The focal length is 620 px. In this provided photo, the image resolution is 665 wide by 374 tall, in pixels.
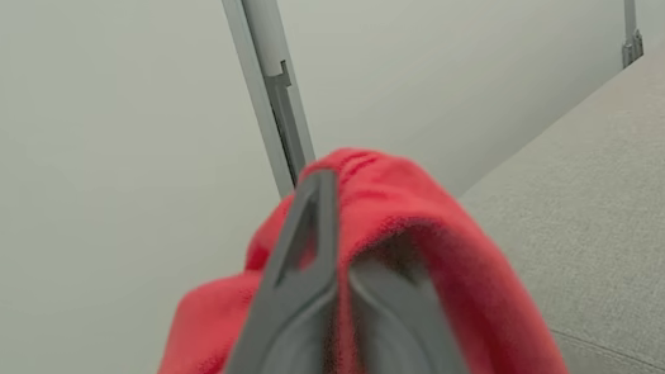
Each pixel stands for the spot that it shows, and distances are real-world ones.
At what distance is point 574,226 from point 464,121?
55.6 centimetres

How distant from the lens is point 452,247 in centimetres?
8.9

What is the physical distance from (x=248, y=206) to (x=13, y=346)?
0.295 meters

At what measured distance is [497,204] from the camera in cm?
62.8

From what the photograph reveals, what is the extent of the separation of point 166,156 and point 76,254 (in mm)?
136

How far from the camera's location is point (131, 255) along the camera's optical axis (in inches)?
26.88

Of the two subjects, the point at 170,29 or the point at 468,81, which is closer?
the point at 170,29

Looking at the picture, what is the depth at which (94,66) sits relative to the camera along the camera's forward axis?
0.618 meters

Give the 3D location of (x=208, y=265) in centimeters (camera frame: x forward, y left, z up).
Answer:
(75.2, 14.7, -9.3)

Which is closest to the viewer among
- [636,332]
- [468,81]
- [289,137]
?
[636,332]

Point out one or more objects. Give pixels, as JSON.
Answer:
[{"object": "red cloth", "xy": [488, 344]}]

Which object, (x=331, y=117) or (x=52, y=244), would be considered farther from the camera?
(x=331, y=117)

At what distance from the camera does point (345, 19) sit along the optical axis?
84.1 cm

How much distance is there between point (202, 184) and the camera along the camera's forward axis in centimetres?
73.0

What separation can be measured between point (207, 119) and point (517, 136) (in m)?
0.714

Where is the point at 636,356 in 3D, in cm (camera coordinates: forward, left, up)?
(42.9, -21.3, -11.9)

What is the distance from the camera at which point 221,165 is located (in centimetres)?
74.4

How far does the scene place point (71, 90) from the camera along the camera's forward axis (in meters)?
0.608
